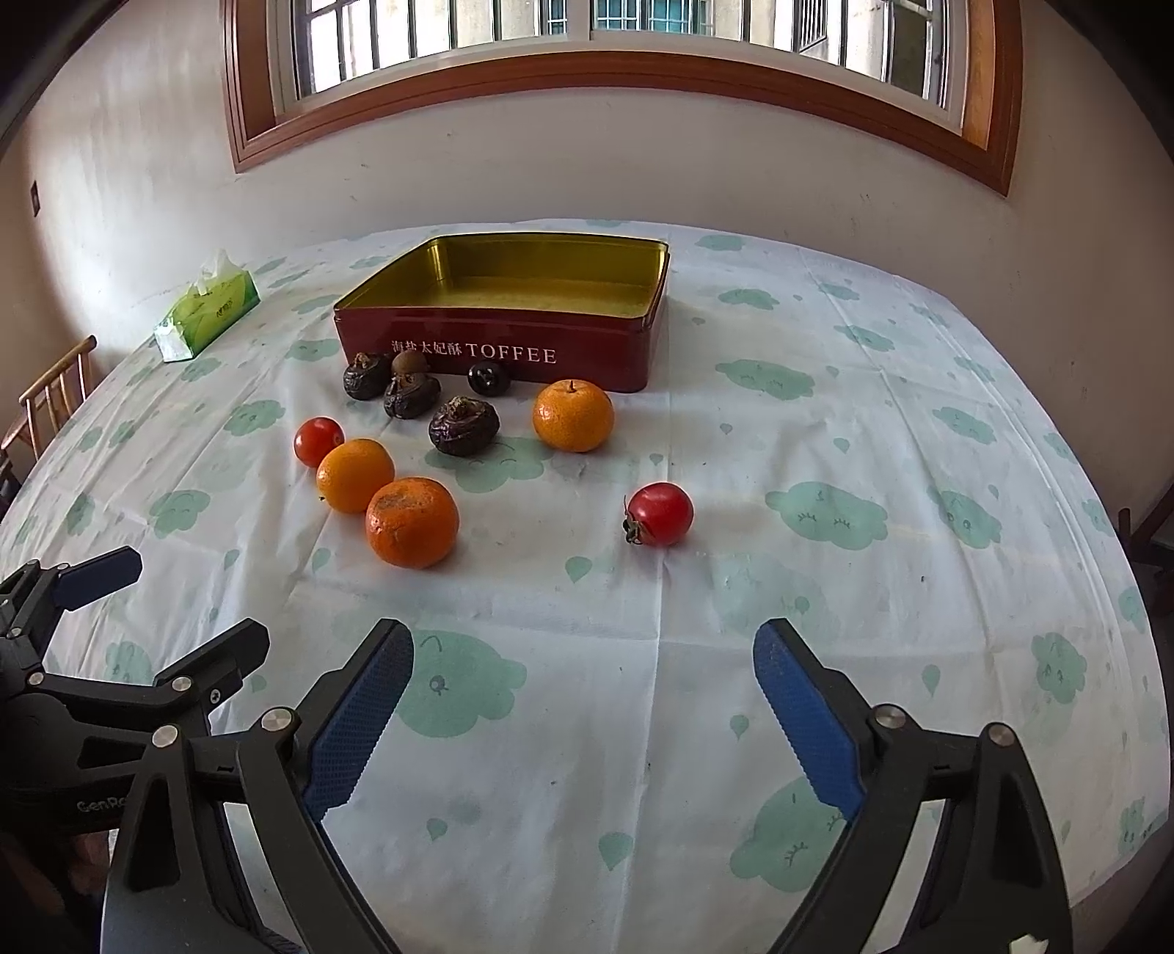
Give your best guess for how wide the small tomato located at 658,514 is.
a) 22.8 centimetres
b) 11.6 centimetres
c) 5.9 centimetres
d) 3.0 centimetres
d)
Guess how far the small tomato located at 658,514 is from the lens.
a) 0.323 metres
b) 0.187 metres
b)
